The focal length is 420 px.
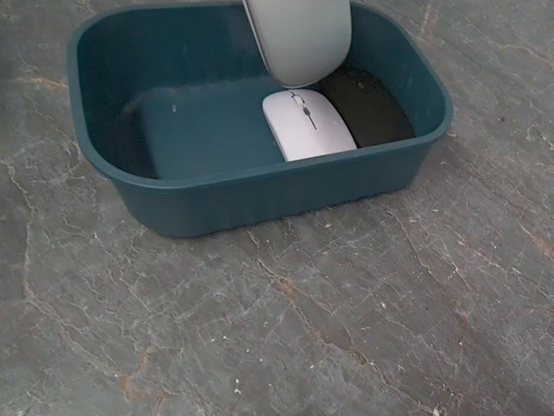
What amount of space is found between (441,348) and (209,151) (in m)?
0.224

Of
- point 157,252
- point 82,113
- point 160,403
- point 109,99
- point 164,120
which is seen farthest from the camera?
point 164,120

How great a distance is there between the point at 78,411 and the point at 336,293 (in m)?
0.152

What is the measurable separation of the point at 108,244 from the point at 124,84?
0.124 meters

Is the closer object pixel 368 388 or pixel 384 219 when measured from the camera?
pixel 368 388

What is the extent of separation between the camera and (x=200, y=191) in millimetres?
256

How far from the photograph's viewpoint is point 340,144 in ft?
1.077

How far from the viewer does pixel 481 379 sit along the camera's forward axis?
244mm

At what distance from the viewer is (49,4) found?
45.8 cm

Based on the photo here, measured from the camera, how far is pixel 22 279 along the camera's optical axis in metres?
0.289

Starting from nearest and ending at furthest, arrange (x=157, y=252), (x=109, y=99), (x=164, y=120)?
(x=157, y=252), (x=109, y=99), (x=164, y=120)

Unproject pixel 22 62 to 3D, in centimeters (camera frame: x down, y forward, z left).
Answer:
(-10.7, 40.6, 19.4)

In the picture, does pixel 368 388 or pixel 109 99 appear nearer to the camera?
pixel 368 388

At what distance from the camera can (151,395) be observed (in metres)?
0.246

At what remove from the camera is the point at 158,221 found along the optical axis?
0.281 meters

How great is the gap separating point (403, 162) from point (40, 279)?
0.239 meters

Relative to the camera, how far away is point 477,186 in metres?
0.346

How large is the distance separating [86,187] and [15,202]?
4.0 centimetres

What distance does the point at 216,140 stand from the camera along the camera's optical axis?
36.0cm

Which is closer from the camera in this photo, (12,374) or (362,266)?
(12,374)

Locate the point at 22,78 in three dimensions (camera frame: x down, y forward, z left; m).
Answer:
(-0.092, 0.395, 0.190)

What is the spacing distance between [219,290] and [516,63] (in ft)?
1.403

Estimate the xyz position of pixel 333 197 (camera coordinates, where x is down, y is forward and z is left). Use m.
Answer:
(-0.007, 0.308, -0.044)
